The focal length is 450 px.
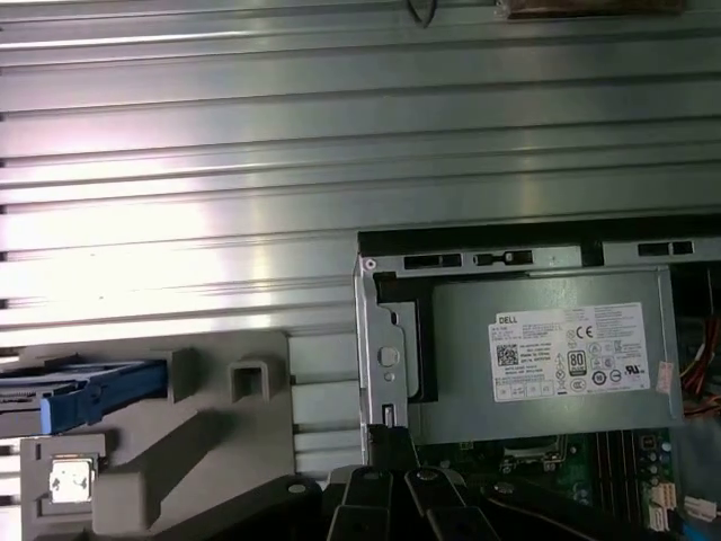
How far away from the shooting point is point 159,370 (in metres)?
0.32

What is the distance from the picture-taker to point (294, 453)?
36.2 cm

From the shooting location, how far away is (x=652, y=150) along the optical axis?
38.5 cm

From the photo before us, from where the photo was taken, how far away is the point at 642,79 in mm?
388

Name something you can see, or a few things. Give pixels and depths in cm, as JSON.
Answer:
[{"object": "grey fixture block", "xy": [215, 452], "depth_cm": 35.5}, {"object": "disk", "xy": [103, 389], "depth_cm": 24.3}]

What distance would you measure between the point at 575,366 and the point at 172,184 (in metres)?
0.33

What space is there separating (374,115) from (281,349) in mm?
213

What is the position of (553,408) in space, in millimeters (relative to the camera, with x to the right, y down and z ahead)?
(93, 64, 214)

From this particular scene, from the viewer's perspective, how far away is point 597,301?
0.711ft

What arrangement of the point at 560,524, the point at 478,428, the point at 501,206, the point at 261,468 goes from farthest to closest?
the point at 501,206
the point at 261,468
the point at 478,428
the point at 560,524

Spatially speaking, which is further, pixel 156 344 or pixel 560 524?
pixel 156 344

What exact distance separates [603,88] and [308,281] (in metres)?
0.31

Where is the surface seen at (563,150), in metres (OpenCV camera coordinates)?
(0.176, -0.109, 0.383)

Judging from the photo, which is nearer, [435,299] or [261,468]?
[435,299]

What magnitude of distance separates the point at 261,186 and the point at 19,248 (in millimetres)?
208

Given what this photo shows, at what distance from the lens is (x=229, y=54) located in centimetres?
38.1

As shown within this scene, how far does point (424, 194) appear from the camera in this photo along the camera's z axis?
0.38 m

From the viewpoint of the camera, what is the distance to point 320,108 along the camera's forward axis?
1.247ft
